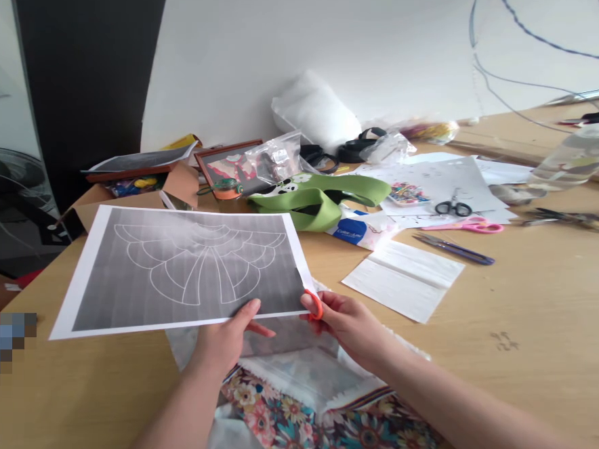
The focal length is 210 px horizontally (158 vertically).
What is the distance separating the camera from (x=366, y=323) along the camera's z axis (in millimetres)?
265

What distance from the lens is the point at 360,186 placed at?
478 mm

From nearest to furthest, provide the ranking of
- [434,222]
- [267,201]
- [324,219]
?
[324,219], [267,201], [434,222]

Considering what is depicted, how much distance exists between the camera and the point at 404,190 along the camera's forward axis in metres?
0.647

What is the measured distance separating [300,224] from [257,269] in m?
0.177

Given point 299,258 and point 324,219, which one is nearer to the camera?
point 299,258

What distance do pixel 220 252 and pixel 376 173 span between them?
2.180 feet

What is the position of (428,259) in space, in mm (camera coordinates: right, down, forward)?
(224, 84, 459)

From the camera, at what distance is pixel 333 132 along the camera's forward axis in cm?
89.9

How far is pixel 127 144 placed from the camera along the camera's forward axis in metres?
0.754

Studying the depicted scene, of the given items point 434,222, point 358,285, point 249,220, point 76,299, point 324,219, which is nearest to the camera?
point 76,299

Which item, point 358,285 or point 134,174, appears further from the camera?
point 134,174

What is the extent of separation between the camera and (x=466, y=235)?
0.522 meters

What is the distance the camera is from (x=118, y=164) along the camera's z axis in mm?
512

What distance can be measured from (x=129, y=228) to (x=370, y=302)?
1.293 feet

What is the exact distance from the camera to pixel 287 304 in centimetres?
28.9

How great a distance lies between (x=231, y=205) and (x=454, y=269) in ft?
1.528

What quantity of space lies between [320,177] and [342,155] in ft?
1.313

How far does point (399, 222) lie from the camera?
55.9 centimetres

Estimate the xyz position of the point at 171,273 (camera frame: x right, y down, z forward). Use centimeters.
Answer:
(-16.4, 8.6, 24.6)

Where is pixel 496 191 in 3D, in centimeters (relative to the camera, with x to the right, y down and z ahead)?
(44.5, -10.5, 62.9)

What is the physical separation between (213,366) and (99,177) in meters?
0.596

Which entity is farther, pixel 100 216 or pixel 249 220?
pixel 249 220
